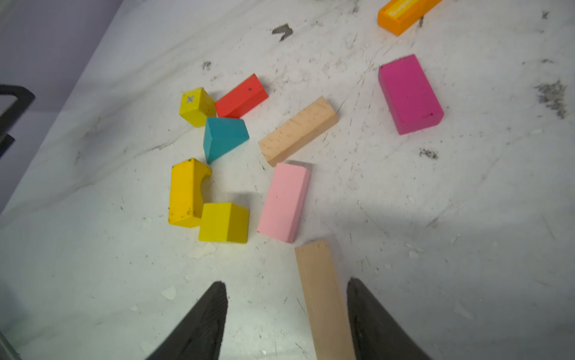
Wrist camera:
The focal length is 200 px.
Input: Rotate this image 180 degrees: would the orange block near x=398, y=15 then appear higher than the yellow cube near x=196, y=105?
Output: no
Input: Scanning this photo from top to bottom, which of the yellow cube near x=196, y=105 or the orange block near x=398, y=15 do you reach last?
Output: the yellow cube
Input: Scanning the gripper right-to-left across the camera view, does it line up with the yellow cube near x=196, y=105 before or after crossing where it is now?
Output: after
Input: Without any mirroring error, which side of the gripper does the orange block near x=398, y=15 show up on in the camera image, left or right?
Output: right
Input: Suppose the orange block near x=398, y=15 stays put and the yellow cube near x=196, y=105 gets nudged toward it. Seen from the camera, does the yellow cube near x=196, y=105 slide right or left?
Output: right
